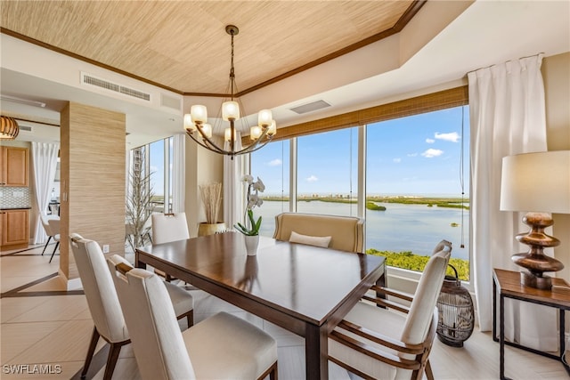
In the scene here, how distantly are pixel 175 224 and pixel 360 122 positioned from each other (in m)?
2.65

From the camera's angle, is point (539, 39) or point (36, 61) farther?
point (36, 61)

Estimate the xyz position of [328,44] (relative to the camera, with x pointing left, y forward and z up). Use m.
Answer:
(-0.44, 2.35, 1.49)

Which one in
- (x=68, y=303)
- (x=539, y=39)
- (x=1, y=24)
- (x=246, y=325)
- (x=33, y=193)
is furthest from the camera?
(x=33, y=193)

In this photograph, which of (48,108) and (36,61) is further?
(48,108)

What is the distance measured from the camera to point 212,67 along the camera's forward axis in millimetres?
2750

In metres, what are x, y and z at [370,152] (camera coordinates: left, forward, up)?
(-1.12, 3.02, 0.49)

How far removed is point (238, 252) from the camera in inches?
77.8

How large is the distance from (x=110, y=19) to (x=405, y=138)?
10.5 ft

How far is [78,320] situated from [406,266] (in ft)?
11.6

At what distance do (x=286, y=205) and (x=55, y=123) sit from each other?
179 inches

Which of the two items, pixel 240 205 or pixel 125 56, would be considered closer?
pixel 125 56

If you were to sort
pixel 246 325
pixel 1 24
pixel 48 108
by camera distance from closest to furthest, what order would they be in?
pixel 246 325
pixel 1 24
pixel 48 108

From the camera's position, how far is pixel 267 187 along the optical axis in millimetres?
4180

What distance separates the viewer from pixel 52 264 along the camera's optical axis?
12.6 ft

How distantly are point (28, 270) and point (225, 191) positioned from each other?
320cm

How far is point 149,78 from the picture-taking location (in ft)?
9.93

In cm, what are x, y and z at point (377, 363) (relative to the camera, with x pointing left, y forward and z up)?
(-44, 110, -83)

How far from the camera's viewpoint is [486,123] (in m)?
2.09

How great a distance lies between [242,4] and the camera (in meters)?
1.81

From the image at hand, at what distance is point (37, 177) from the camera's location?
5.29 meters

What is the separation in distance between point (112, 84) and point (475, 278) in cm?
443

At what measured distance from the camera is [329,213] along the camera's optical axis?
3.38 metres
